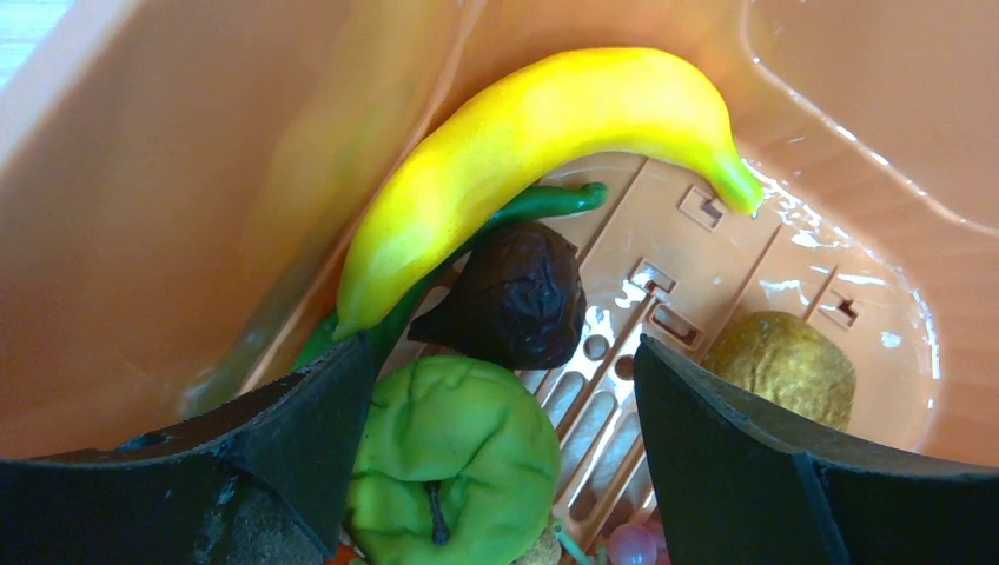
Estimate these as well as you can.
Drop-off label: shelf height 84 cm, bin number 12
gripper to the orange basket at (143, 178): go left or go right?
left

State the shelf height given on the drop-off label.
84 cm

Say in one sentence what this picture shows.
A gripper with two dark fingers is reaching into a plastic basket of toy-like fruits and vegetables.

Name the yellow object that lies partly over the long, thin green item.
the banana

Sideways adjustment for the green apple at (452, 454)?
left 0.5 in

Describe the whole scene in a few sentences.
An orange-brown plastic basket holds several fake-looking fruits and vegetables, including a yellow banana, a dark fig-like item, a wrinkled green one with a dark stem and a rough brownish-yellow round one. A long green item lies partly under the banana, and some pinkish round pieces show at the bottom edge. Two dark gripper fingers reach in from the lower part of the view.

